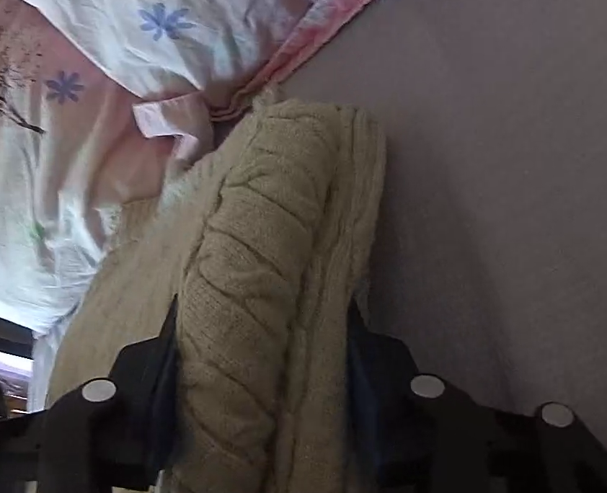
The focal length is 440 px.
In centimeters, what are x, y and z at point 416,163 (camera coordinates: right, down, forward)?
(3.6, -2.6, 13.7)

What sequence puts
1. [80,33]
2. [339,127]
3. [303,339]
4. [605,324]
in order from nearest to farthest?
1. [605,324]
2. [303,339]
3. [339,127]
4. [80,33]

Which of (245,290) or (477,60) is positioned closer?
(245,290)

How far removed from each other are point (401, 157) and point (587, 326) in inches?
3.24

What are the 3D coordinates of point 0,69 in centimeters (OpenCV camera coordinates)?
(-20.4, -11.4, 22.9)

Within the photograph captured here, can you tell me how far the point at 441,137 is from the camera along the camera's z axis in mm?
130

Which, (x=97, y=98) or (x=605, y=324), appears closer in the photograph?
(x=605, y=324)

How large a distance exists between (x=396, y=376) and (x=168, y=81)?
191 mm

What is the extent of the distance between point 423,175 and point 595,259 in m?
0.06

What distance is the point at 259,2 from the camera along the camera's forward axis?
0.542 ft

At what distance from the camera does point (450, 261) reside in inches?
4.64

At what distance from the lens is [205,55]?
0.19 meters

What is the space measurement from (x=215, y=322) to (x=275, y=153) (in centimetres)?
5.0

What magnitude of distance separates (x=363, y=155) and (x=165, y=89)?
0.14 meters

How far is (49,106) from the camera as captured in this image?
249mm

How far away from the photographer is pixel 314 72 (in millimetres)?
197

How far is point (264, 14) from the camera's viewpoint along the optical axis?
174 millimetres

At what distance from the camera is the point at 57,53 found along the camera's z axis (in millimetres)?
236

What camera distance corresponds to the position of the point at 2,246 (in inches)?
13.55

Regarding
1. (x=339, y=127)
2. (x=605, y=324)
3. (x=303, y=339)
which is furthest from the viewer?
(x=339, y=127)

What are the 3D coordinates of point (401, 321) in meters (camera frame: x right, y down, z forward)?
(0.028, 0.022, 0.126)

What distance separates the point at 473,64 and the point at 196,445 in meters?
0.13
